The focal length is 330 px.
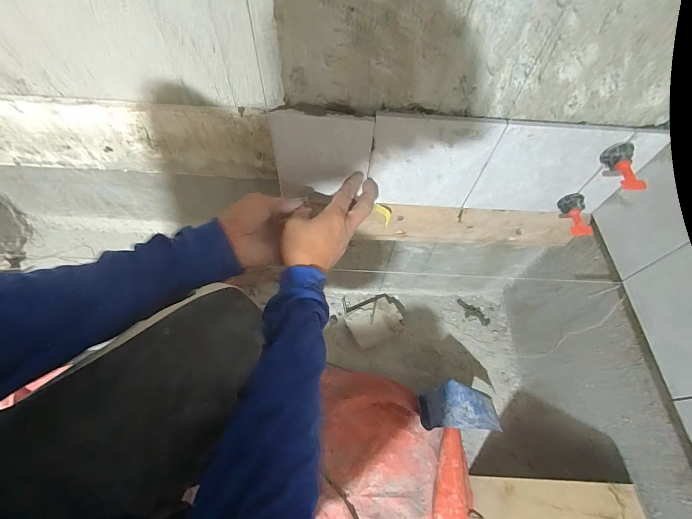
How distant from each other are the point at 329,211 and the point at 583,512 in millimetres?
541

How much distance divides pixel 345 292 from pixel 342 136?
48.9cm

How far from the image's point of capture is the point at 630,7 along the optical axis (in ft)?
0.965

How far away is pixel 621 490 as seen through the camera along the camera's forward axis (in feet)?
1.407

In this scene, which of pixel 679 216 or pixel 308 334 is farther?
pixel 679 216

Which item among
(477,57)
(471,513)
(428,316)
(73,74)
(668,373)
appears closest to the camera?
(477,57)

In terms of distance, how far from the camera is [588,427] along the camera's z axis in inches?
20.72

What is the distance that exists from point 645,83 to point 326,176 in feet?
1.200

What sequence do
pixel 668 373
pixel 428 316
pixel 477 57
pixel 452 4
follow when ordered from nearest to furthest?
1. pixel 452 4
2. pixel 477 57
3. pixel 668 373
4. pixel 428 316

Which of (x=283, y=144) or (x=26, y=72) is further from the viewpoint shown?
(x=26, y=72)

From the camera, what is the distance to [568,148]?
0.398m

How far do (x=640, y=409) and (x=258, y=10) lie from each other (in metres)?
0.746

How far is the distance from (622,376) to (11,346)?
2.292ft

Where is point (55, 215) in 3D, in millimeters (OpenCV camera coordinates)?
(-768, -116, 878)

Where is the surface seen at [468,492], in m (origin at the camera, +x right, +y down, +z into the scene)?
(0.231, 0.441, 0.632)

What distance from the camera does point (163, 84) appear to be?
54.9cm

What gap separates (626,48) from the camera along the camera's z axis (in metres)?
0.324

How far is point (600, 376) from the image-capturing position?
1.679ft

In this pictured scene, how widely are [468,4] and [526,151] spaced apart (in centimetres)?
18.4

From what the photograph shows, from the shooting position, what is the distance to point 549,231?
550mm

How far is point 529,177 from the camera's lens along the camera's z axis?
1.455ft

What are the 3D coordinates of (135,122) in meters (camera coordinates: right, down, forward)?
(-0.380, -0.247, 0.600)

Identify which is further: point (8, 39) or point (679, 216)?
point (8, 39)
